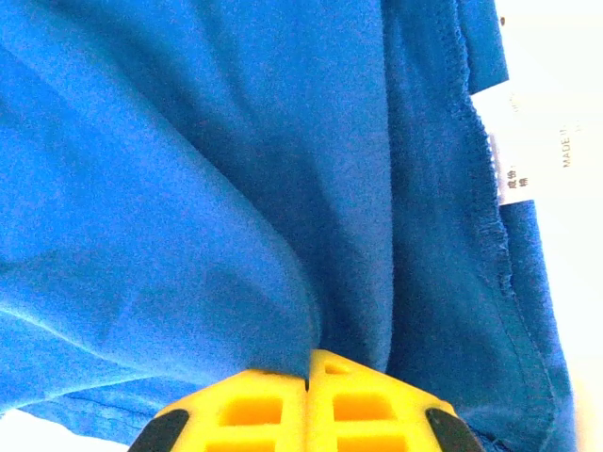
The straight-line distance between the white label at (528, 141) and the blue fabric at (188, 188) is 0.094 m.
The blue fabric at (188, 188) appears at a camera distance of 0.103 m.
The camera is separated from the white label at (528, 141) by 0.100 m.
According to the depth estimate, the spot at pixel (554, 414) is 0.102 m from the camera.
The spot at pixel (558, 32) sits 0.096 m from the camera.
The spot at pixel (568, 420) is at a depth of 0.101 m.
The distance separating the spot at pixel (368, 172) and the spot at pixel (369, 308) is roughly 0.036 m.
